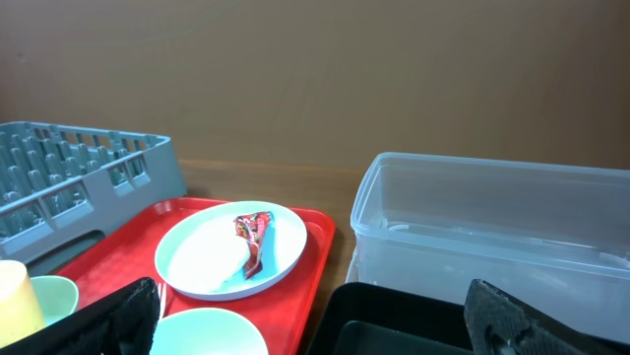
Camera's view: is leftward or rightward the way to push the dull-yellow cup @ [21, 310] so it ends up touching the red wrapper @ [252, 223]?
Rightward

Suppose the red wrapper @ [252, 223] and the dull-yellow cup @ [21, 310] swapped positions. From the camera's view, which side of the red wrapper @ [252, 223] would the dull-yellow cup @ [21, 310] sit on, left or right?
Right

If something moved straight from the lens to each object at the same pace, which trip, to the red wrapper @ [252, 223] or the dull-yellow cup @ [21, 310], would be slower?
The red wrapper

